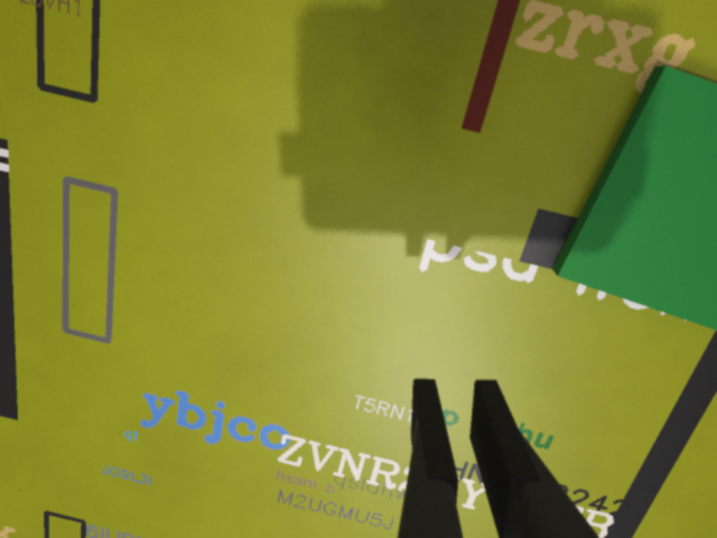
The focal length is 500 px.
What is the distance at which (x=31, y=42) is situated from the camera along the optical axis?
0.580 ft

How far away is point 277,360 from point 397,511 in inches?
3.74

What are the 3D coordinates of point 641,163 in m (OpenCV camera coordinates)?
(0.093, -0.035, 0.165)

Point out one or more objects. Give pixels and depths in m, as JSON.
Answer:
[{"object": "tile", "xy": [655, 205], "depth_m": 0.169}]

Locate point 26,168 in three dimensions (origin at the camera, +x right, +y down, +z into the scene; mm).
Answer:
(-128, -39, 194)

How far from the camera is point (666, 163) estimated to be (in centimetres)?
16.4

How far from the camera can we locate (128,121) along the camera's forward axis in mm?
184

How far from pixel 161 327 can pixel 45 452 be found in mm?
99

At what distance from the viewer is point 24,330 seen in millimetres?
220

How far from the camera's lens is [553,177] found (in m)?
0.176

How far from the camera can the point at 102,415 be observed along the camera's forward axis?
0.233 m

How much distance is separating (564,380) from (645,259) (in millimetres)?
59

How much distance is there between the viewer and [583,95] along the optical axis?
166 mm

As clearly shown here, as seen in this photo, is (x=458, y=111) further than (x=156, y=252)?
No

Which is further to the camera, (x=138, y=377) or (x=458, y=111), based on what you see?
(x=138, y=377)

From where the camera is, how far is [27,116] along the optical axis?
18.6 centimetres

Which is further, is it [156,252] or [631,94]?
[156,252]

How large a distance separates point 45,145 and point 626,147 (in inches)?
8.18
